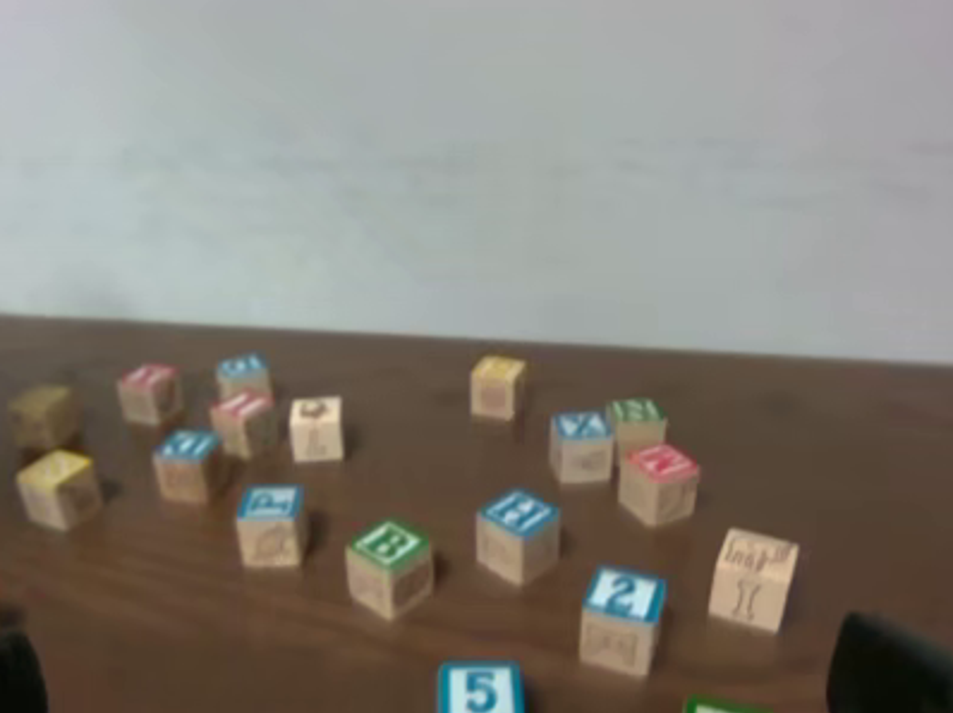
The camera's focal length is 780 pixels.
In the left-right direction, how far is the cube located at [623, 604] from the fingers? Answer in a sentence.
The lateral shift required before the jaws line up with the cube located at [623, 604] is 81 mm to the right.

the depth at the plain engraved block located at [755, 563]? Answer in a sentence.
From the lens, the plain engraved block located at [755, 563] is about 336 mm away.

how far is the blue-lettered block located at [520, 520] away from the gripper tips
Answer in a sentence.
Distance from the claw tips to the blue-lettered block located at [520, 520] is estimated at 279 mm.

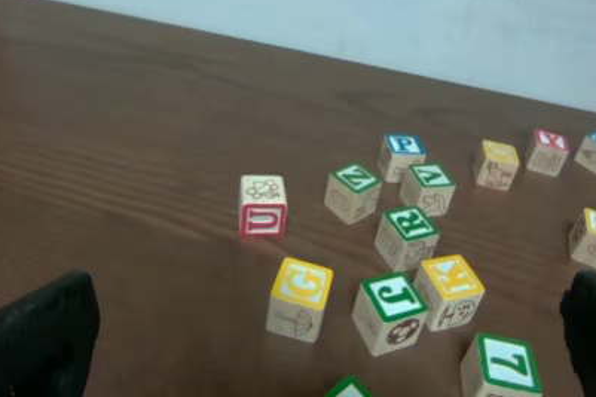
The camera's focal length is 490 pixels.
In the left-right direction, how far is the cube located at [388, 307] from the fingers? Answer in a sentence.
The lateral shift required before the jaws line up with the cube located at [388, 307] is 34 mm to the right.

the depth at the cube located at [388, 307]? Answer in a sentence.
From the lens, the cube located at [388, 307] is about 265 mm away.

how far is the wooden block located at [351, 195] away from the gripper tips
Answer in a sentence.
Distance from the claw tips to the wooden block located at [351, 195] is estimated at 252 mm.

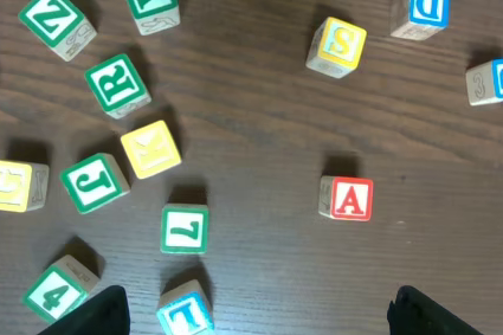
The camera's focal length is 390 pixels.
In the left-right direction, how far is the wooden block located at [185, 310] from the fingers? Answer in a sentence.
The lateral shift required before the jaws line up with the wooden block located at [185, 310] is 46 mm to the left.

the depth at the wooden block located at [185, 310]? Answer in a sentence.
From the lens, the wooden block located at [185, 310] is about 251 mm away.

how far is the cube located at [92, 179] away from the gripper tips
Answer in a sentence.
Distance from the claw tips to the cube located at [92, 179] is estimated at 182 mm.

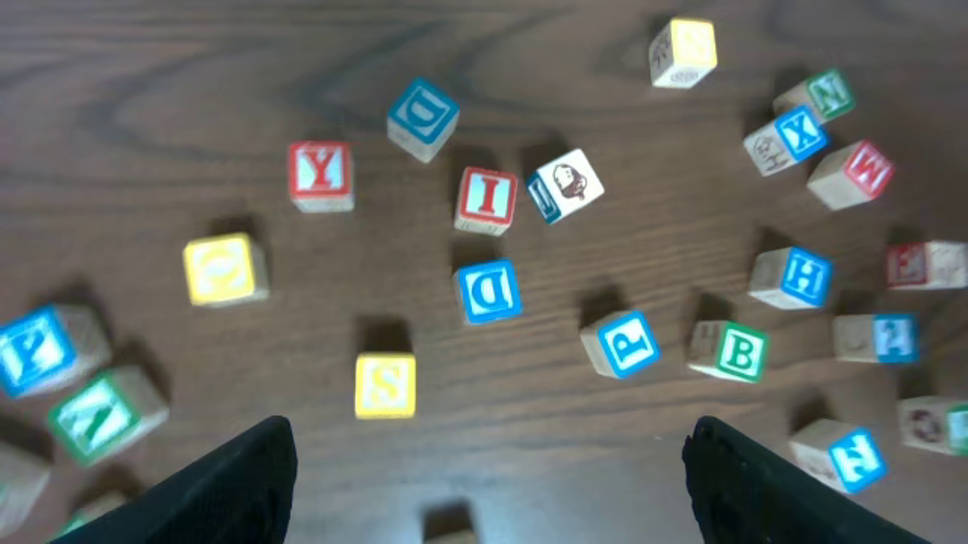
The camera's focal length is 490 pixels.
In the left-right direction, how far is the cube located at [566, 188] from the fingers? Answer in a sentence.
The lateral shift required before the jaws line up with the cube located at [566, 188] is 45 mm to the right.

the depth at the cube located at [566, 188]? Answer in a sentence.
From the lens, the cube located at [566, 188] is about 279 mm away.

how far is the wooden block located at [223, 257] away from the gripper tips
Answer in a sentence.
Distance from the claw tips to the wooden block located at [223, 257] is estimated at 201 mm.

